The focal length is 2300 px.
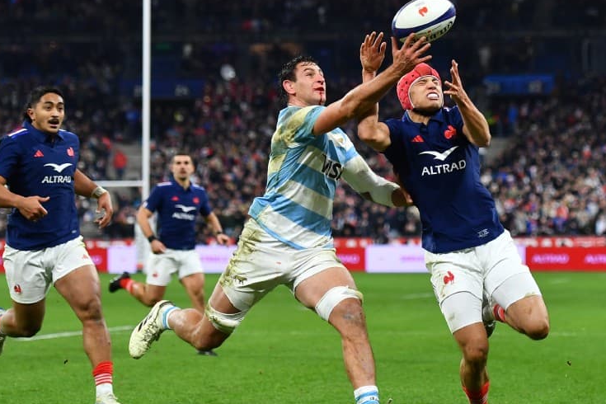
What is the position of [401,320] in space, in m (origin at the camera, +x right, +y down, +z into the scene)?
(1.59, 1.90, 36.97)

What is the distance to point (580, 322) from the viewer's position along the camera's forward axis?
36.0 metres

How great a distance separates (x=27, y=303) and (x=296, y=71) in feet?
12.9

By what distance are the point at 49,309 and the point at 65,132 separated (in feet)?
74.0

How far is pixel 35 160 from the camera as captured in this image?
17.9m

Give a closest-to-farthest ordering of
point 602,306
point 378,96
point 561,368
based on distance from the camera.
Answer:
1. point 378,96
2. point 561,368
3. point 602,306

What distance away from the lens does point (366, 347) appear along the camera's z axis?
14289 millimetres

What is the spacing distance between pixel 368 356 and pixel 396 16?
2.11 m

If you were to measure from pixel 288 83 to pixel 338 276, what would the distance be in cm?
141

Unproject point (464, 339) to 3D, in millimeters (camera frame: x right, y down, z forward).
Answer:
(992, 843, 14108)

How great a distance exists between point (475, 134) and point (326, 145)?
46.1 inches

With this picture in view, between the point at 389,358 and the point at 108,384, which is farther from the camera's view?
the point at 389,358

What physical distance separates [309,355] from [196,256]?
4143 mm

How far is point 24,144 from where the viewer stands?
58.7 feet

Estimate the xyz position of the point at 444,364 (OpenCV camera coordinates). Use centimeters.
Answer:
(155, 177, 2508)

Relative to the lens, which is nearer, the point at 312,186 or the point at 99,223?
the point at 312,186

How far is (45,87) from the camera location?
18.4 m

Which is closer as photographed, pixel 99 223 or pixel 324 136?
pixel 324 136

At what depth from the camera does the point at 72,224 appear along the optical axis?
60.2 ft

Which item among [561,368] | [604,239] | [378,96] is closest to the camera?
[378,96]

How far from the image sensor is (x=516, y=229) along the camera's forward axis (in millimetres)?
74465

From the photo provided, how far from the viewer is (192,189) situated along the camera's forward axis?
3103 cm

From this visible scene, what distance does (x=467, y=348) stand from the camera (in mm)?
14108
